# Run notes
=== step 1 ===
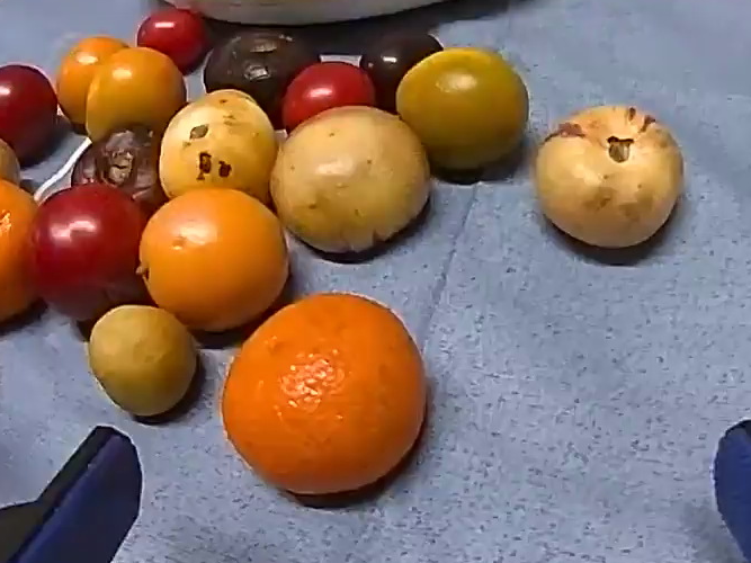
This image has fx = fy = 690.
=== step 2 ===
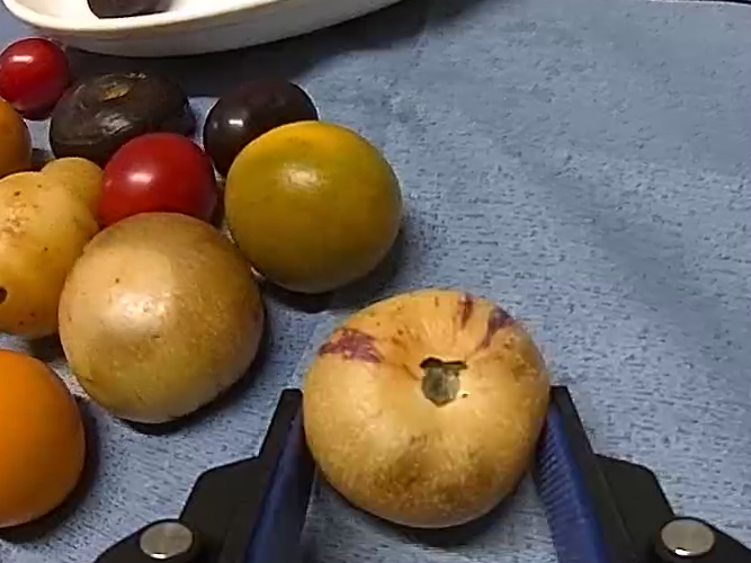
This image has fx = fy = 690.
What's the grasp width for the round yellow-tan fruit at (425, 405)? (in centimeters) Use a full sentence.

Edge to edge, the round yellow-tan fruit at (425, 405) spans 3.9 centimeters.

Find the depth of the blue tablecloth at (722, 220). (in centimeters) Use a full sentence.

The depth of the blue tablecloth at (722, 220) is 15.7 centimeters.

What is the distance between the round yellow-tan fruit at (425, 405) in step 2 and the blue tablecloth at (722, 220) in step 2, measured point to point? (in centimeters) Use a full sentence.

The vector from the round yellow-tan fruit at (425, 405) in step 2 to the blue tablecloth at (722, 220) in step 2 has a length of 9.5 centimeters.

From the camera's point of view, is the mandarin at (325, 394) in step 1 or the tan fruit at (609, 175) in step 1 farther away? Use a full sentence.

Out of the tan fruit at (609, 175) in step 1 and the mandarin at (325, 394) in step 1, the one further from the camera is the tan fruit.

